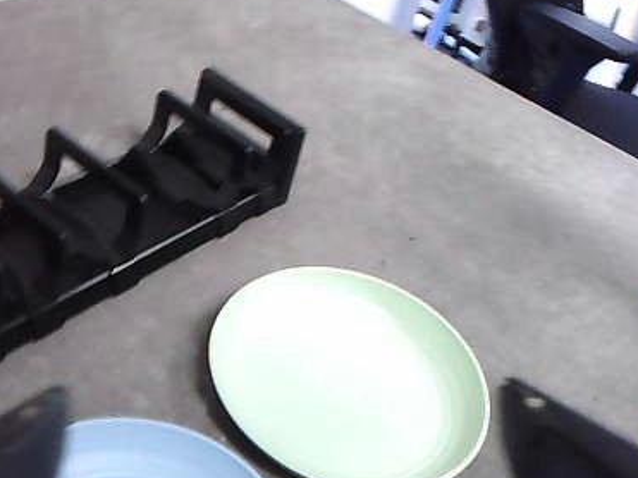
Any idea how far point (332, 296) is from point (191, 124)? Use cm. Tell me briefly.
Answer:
The vector from point (332, 296) to point (191, 124) has a length of 19.2 cm.
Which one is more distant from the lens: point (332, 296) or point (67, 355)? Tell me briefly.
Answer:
In this photo, of point (332, 296) and point (67, 355), the more distant one is point (332, 296).
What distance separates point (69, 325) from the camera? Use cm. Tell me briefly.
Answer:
Relative to the camera, point (69, 325) sits at a depth of 53.6 cm.
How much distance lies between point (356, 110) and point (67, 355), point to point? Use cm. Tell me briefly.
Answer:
The Euclidean distance from point (356, 110) to point (67, 355) measures 46.7 cm.
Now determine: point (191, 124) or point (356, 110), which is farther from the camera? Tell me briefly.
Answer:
Looking at point (191, 124) and point (356, 110), the one further back is point (356, 110).
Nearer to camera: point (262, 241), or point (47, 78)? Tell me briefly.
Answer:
Of point (262, 241) and point (47, 78), the lower depth value goes to point (262, 241).
